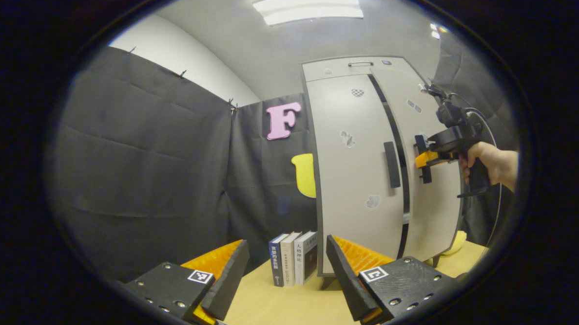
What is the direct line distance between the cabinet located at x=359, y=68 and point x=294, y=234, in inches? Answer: 35.2
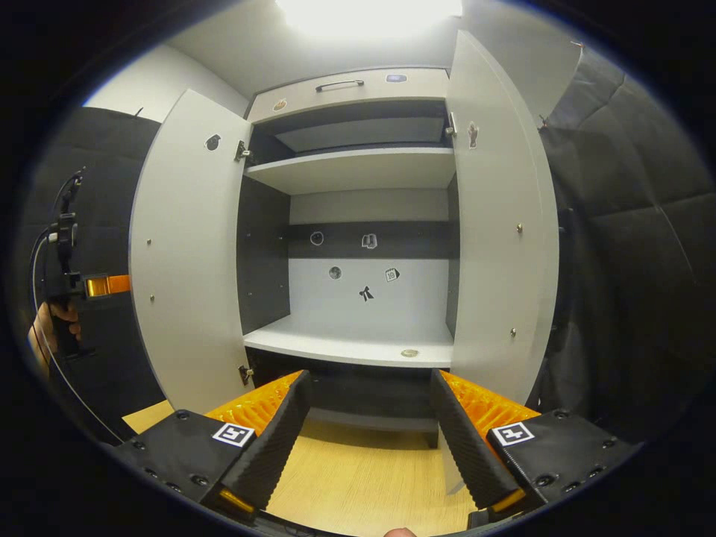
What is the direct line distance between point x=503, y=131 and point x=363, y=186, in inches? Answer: 20.7
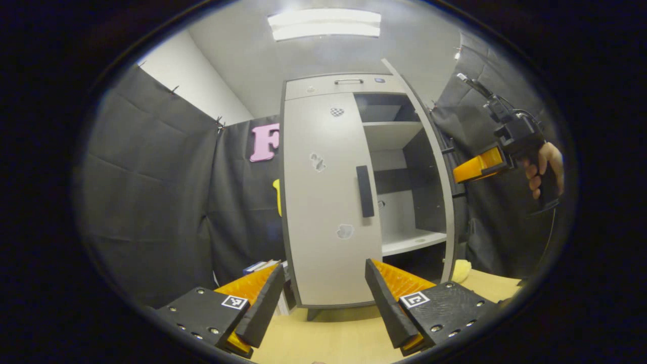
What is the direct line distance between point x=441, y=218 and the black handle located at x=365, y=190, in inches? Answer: 13.7
